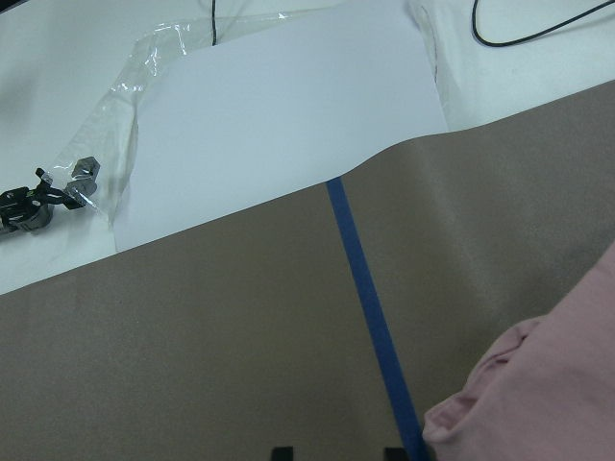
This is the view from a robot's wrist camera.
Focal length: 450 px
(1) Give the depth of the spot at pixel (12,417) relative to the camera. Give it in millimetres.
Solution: 278 millimeters
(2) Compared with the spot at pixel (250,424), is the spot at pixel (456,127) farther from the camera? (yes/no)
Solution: yes
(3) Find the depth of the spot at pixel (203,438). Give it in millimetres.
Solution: 237 millimeters
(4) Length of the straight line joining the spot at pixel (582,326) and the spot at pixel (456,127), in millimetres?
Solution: 245 millimeters
